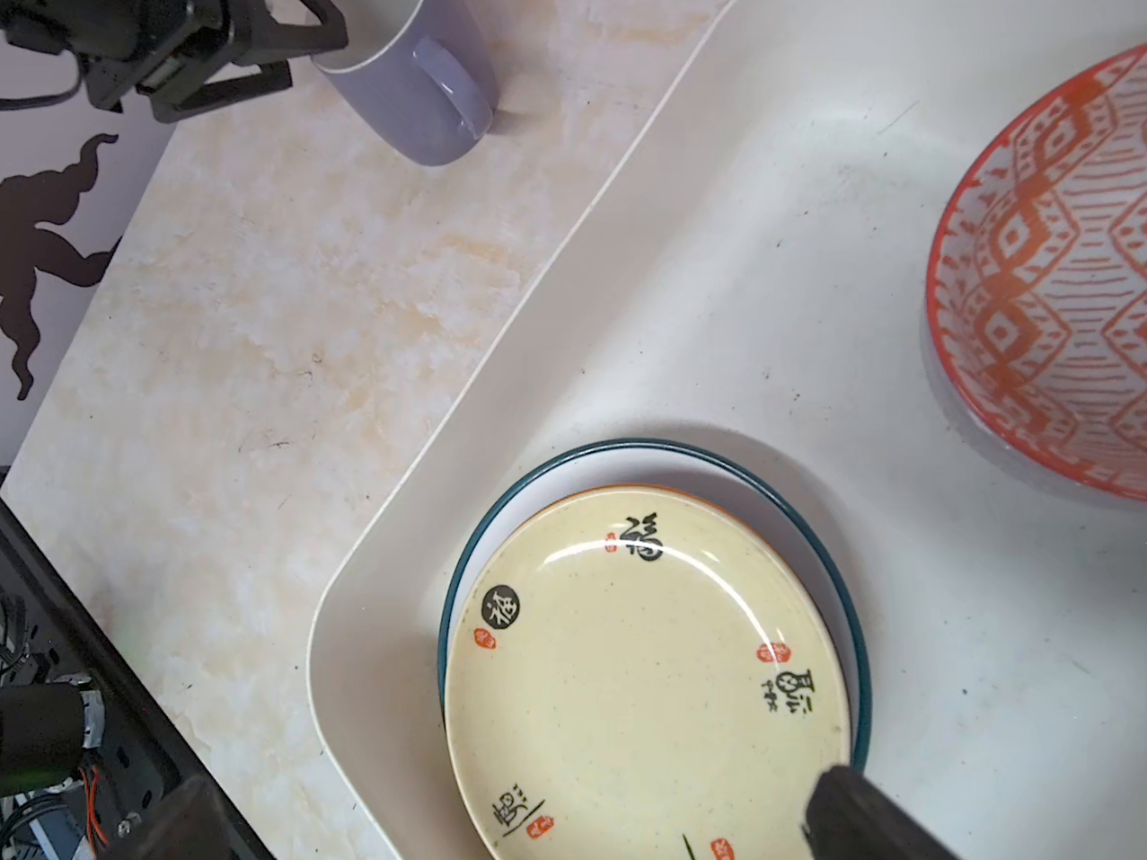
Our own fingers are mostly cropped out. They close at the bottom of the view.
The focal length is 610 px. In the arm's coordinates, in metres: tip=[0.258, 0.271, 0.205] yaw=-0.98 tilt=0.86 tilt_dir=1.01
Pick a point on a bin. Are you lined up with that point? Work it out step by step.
Bin: pixel (754, 273)
Where the gripper would land if lowered vertically: (694, 718)
Gap right in the image: about 0.041 m
Gap up in the image: about 0.185 m
Image right, in the arm's axes = (cos(yaw), sin(yaw)) = (cos(-0.98), sin(-0.98)) = (0.557, -0.830)
Image up, in the arm's axes = (-sin(yaw), cos(yaw)) = (0.830, 0.557)
Move = gap right * image right + gap up * image up = 0.041 * (0.557, -0.830) + 0.185 * (0.830, 0.557) = (0.176, 0.069) m
New position = tip + move = (0.258, 0.271) + (0.176, 0.069) = (0.434, 0.340) m
Distance to move = sqrt(0.176^2 + 0.069^2) = 0.189 m
Lined up (within 0.02 m)? 0.189 >= 0.02, so no
